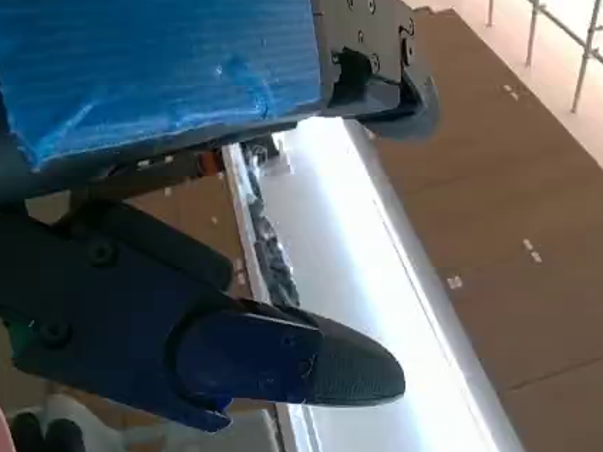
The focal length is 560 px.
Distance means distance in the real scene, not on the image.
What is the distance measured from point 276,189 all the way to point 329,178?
316mm

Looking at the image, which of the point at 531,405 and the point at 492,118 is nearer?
the point at 531,405

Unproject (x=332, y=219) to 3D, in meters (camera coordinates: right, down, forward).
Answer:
(0.174, -0.036, 3.097)

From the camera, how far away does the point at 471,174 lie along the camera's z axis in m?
2.909

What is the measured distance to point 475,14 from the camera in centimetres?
412.4

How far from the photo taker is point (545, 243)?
254.7cm

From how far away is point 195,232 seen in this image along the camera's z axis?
2.832 m

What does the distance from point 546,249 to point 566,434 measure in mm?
855

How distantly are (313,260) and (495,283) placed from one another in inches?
37.13

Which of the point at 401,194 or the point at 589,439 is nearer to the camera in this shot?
the point at 589,439

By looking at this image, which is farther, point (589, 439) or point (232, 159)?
point (232, 159)

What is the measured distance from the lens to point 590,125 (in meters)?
3.193

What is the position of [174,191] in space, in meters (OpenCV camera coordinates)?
(-0.681, -0.189, 3.053)

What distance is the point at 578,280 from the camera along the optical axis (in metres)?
2.396

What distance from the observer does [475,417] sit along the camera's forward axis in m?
2.252

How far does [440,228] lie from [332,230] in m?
0.604

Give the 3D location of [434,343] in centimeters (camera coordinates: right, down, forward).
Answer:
(60.9, 53.5, 251.6)

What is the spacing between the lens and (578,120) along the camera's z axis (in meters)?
3.243

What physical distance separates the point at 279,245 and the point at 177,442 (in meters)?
1.400

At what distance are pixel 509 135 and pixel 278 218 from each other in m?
1.370

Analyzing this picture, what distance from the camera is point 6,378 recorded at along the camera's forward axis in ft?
6.515
